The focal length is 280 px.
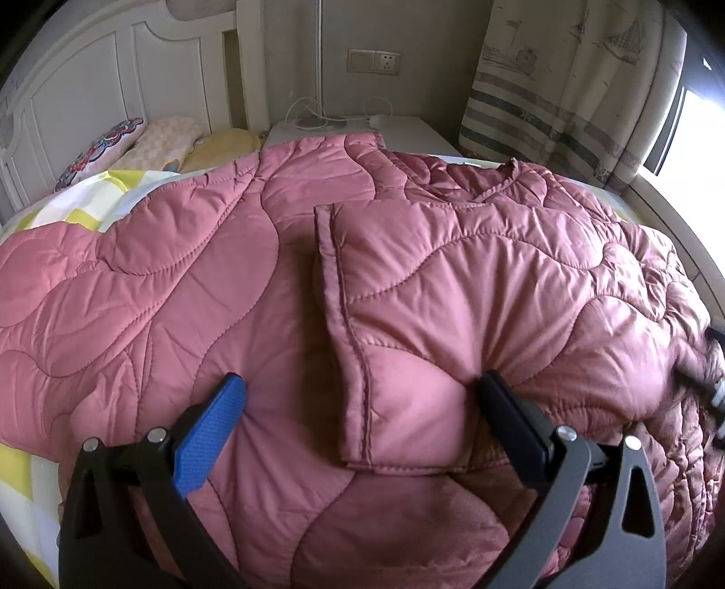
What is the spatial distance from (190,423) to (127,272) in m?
0.104

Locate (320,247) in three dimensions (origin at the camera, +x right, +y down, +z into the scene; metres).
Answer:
(-0.018, -0.023, 0.122)

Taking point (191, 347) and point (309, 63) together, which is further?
point (309, 63)

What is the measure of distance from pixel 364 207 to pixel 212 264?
0.082 m

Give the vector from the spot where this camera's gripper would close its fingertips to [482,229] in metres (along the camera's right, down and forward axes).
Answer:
(0.064, -0.071, 0.003)

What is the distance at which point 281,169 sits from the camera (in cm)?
18.5

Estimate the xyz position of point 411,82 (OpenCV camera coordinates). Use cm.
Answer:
(17.6, -74.5, 74.1)

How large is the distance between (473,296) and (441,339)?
27mm

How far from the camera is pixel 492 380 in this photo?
9.7 cm

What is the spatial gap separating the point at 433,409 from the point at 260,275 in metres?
0.095

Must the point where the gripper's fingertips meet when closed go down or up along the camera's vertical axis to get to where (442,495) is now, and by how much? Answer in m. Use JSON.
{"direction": "down", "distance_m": 0.035}

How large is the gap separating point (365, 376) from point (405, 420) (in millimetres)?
21

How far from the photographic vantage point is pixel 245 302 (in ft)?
0.381

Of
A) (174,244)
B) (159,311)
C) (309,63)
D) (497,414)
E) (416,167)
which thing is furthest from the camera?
(309,63)

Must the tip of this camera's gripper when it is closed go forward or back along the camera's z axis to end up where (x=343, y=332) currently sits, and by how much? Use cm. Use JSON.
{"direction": "back", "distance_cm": 2.8}

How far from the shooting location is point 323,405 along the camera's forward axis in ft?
0.324

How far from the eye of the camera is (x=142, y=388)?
0.279ft

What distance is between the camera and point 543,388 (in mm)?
98

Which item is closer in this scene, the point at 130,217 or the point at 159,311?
the point at 159,311

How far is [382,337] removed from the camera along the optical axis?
0.340ft

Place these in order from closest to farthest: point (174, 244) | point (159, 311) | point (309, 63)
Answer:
point (159, 311) → point (174, 244) → point (309, 63)

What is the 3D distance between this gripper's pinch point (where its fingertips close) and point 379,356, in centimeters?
3.5

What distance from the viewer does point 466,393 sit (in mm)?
102

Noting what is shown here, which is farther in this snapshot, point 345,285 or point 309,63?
point 309,63

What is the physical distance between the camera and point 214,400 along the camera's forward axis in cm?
8.1

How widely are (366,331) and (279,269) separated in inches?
2.18

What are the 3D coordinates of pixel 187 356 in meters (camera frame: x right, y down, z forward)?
(-0.071, 0.024, 0.098)
